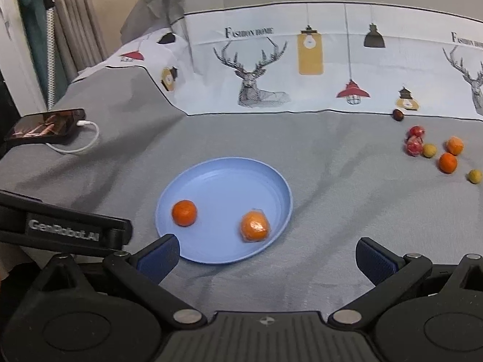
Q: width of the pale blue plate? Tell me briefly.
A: Maybe 8.0 in.
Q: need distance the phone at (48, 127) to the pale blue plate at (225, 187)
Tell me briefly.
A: Estimated: 12.8 in.
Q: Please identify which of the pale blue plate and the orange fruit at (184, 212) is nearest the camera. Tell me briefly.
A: Closer: the orange fruit
